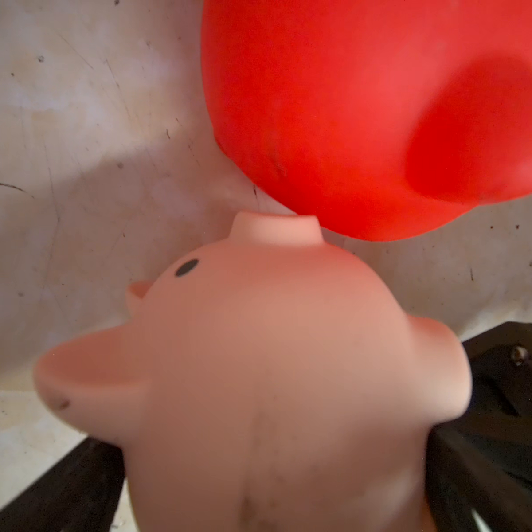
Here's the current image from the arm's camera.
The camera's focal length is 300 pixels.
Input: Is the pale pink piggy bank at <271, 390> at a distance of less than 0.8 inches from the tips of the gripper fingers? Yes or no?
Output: no
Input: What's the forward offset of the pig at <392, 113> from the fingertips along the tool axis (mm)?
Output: 13 millimetres
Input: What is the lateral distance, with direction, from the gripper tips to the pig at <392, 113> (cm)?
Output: 3 centimetres to the right
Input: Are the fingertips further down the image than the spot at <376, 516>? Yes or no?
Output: no
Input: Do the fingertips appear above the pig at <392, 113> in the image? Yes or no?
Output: no
